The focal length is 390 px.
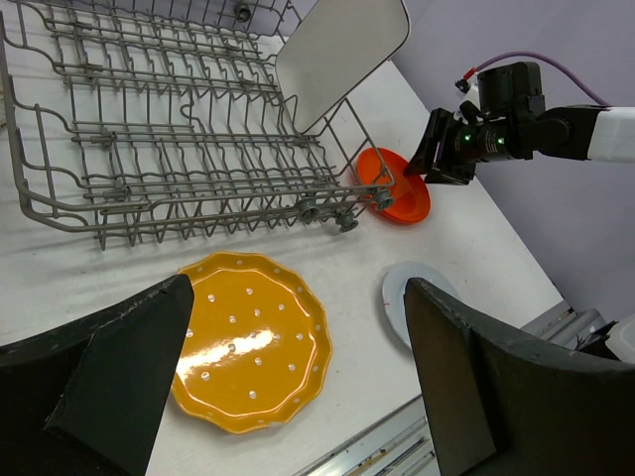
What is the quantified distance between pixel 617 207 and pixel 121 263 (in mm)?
809

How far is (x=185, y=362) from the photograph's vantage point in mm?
383

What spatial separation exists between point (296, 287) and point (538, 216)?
59.7cm

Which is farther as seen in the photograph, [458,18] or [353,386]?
[458,18]

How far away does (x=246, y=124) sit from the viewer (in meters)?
0.604

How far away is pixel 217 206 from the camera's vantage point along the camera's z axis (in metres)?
0.501

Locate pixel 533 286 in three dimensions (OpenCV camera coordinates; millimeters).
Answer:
(417, 83, 721)

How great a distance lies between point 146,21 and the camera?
620 mm

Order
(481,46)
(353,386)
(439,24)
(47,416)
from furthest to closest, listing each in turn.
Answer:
1. (439,24)
2. (481,46)
3. (353,386)
4. (47,416)

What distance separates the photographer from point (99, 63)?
1.755ft

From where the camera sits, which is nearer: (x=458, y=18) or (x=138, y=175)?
(x=138, y=175)

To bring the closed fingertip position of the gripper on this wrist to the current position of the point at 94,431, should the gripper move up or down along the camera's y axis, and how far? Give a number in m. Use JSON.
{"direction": "down", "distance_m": 0.025}

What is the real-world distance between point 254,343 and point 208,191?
20.7 cm

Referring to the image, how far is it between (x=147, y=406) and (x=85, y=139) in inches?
17.62

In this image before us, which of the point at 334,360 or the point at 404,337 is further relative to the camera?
the point at 404,337

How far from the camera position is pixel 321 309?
1.524 ft

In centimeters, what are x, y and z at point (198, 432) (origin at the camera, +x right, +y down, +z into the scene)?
(-10.5, 18.1, 36.5)

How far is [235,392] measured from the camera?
0.391 metres

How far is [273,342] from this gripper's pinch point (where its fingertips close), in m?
0.302

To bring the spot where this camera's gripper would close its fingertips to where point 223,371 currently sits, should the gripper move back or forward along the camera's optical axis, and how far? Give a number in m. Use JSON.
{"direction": "forward", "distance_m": 0.246}

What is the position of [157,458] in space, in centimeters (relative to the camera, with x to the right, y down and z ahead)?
(-13.5, 19.2, 34.1)

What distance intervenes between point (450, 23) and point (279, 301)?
2.540 feet

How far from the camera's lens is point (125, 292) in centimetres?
39.9

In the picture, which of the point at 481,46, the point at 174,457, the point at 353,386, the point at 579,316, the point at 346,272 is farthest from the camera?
the point at 481,46

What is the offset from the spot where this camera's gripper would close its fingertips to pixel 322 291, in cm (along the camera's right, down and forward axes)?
(2.2, 4.8, 36.1)

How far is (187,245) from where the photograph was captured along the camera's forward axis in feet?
1.497

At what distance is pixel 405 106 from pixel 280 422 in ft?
2.348
